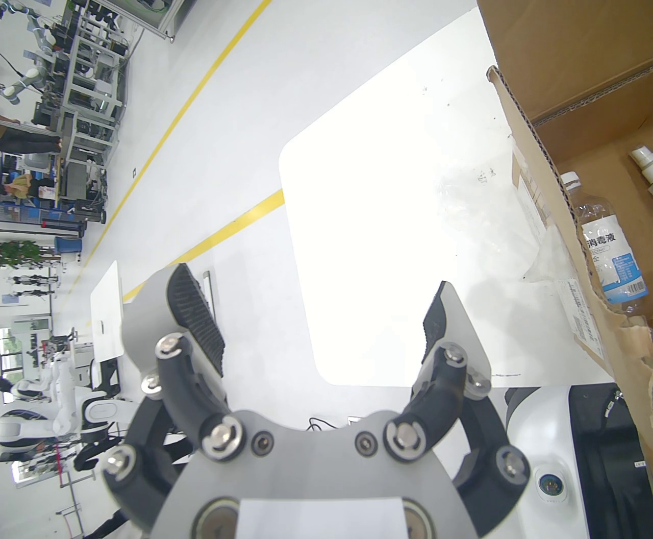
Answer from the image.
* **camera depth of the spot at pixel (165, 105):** 2437 millimetres
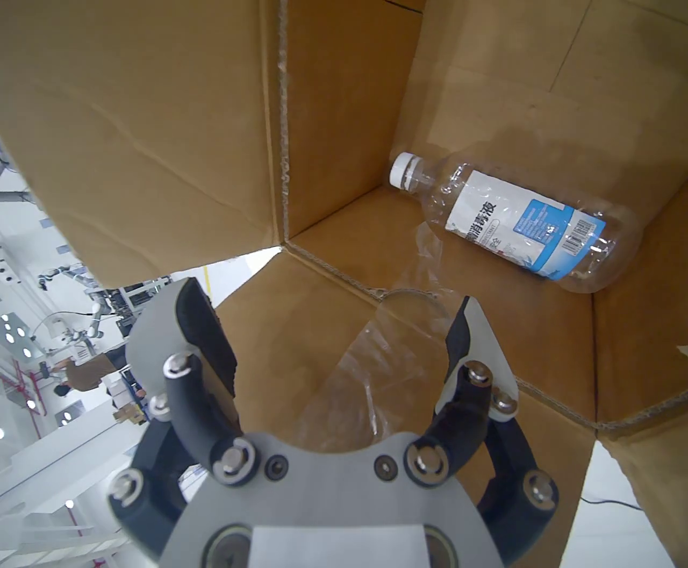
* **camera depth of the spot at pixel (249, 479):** 58 millimetres
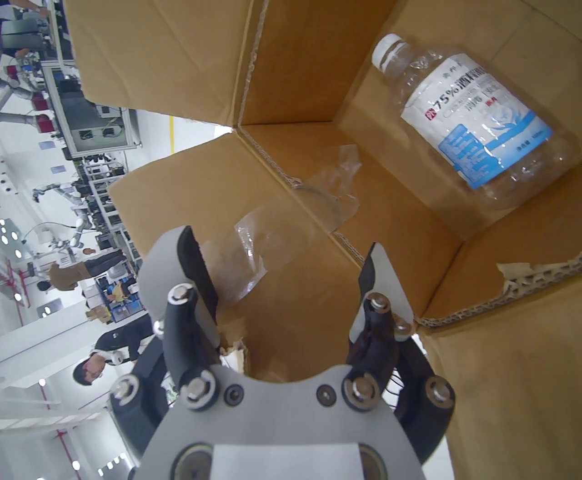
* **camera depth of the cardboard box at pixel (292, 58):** 177 millimetres
